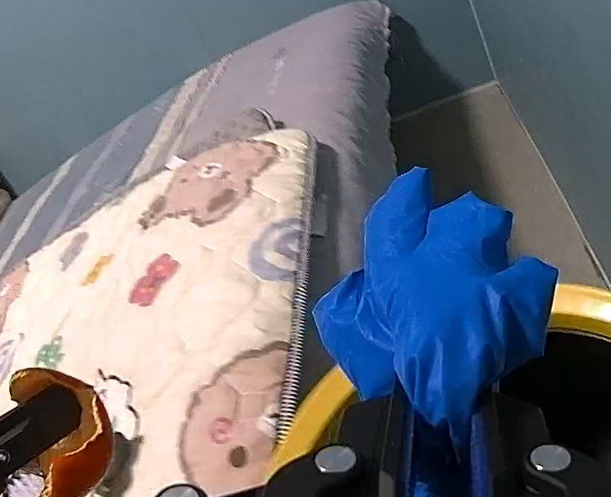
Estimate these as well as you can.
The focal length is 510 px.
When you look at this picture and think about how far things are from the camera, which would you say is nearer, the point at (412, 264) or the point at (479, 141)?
The point at (412, 264).
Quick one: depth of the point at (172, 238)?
Approx. 63.8 centimetres.
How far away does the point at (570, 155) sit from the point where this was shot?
Approx. 81.9 centimetres.
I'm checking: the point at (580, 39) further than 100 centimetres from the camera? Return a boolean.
False
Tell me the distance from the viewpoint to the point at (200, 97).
Approx. 136.9 centimetres.
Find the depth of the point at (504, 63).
Approx. 124.0 centimetres.
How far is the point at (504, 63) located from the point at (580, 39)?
Approx. 81.3 centimetres.
